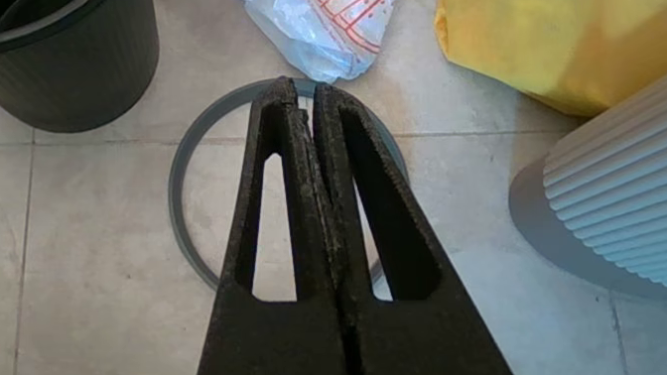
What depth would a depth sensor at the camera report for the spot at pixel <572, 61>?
61.4 centimeters.

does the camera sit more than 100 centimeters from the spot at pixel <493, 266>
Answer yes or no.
No.

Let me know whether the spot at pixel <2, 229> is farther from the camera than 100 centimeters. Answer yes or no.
No.

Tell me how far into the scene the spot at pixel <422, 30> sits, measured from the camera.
75.1 centimeters.

